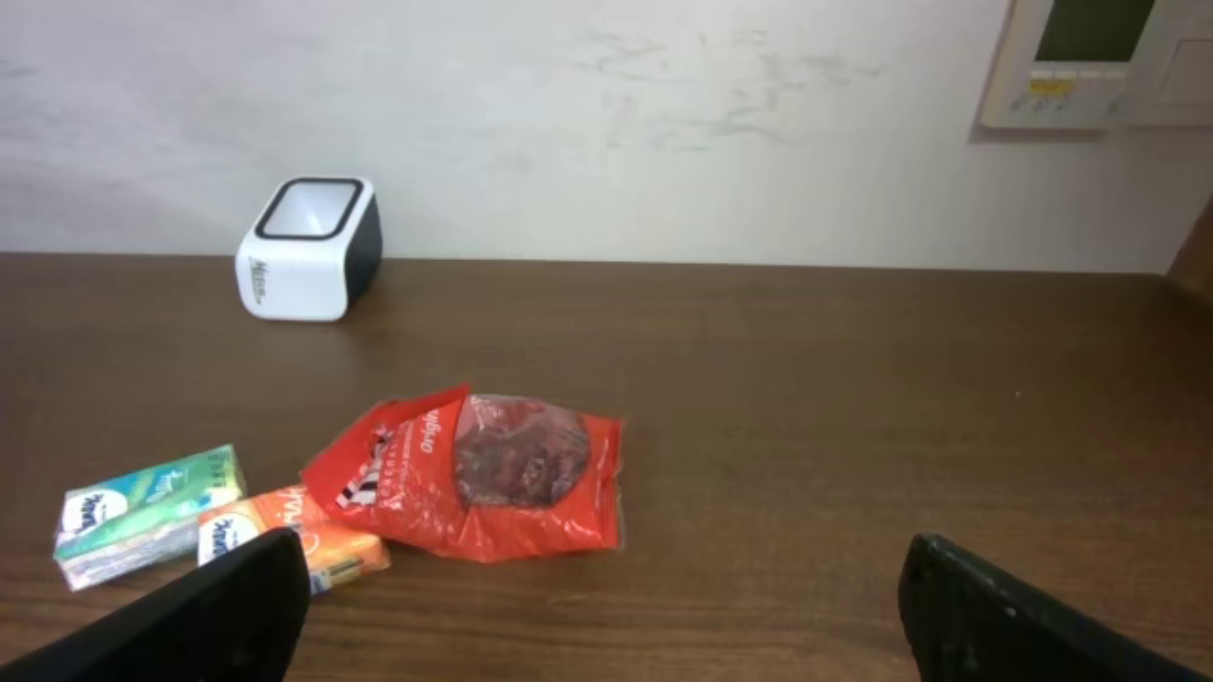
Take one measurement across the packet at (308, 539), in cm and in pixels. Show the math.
Real span ~ 8.9 cm
Edges: (203, 513), (388, 560)
Span in pixels = sqrt((388 - 203)**2 + (560 - 513)**2) = 191 px
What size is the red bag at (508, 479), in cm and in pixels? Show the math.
Real span ~ 14.3 cm
Edges: (324, 450), (616, 497)
Span in pixels = sqrt((616 - 324)**2 + (497 - 450)**2) = 296 px
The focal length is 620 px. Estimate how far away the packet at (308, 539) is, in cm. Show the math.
Depth = focal length * real span / span in pixels = 620 * 8.9 / 191 = 28.9 cm
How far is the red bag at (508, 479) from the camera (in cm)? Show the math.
Depth = focal length * real span / span in pixels = 620 * 14.3 / 296 = 30.0 cm
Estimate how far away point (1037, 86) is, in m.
0.528
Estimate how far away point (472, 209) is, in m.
0.611
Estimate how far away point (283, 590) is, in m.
0.088
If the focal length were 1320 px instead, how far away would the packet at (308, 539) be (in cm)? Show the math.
Depth = focal length * real span / span in pixels = 1320 * 8.9 / 191 = 61.5 cm
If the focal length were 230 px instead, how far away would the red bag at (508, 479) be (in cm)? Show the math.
Depth = focal length * real span / span in pixels = 230 * 14.3 / 296 = 11.1 cm
